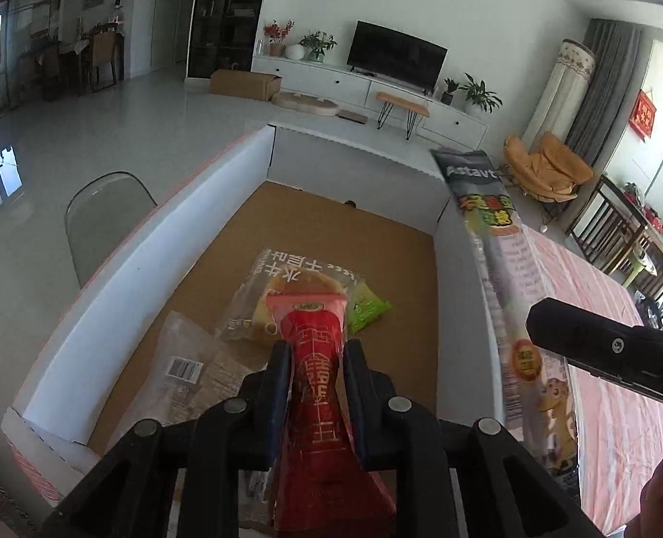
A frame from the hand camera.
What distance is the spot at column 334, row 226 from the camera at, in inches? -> It's 16.2 in away.
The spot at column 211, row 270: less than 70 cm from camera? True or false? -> True
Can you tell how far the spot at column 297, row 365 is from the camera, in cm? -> Around 10.5 cm.
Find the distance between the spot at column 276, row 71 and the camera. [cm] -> 232.4 cm from the camera.
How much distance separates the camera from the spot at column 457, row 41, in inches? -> About 75.2 in from the camera.
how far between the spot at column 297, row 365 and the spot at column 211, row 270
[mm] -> Close to 238 mm.
